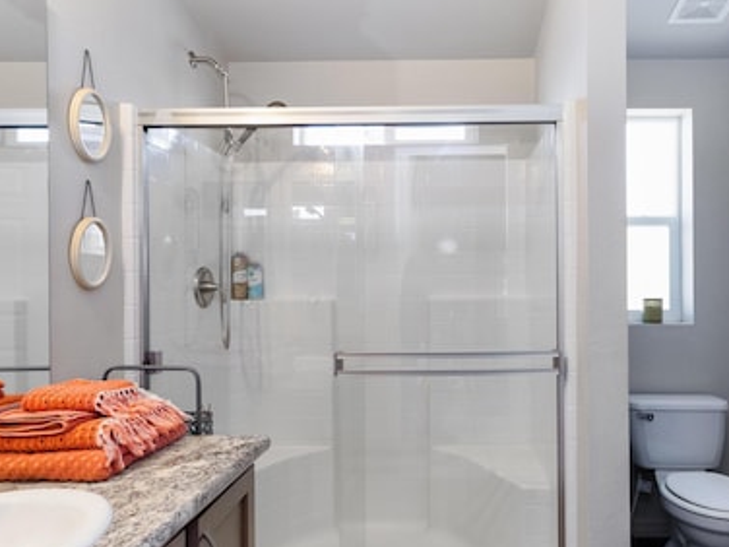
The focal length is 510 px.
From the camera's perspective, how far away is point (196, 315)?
2.18 m

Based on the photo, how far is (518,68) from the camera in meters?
2.67

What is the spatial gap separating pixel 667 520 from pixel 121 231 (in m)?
2.64

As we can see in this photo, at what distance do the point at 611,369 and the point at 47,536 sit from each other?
4.49 ft

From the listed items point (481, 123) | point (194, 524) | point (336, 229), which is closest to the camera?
point (194, 524)

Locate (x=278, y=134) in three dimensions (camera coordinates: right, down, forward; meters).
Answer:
(-0.30, -0.51, 2.01)

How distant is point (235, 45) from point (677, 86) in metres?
2.19

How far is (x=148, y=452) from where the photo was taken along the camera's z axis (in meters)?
1.23

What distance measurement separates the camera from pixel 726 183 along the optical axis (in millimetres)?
2253

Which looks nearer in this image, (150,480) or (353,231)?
(150,480)

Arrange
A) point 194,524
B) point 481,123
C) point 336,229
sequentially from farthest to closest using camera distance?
point 336,229 → point 481,123 → point 194,524

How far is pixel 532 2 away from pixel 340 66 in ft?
3.47

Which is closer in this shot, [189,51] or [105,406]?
[105,406]

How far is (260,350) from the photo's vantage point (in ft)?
7.25

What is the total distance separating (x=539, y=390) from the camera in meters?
1.72

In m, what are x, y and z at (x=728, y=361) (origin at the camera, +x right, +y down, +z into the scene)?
(1.77, 0.43, 2.22)

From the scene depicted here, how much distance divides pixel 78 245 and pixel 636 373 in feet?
7.54

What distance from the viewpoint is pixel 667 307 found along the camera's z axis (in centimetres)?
239

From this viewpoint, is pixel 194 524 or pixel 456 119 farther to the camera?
pixel 456 119

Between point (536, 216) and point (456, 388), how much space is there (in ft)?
2.35

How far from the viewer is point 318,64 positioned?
2839 millimetres

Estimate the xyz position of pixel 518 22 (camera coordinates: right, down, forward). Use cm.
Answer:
(73, -117, 233)

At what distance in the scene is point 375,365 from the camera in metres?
1.96
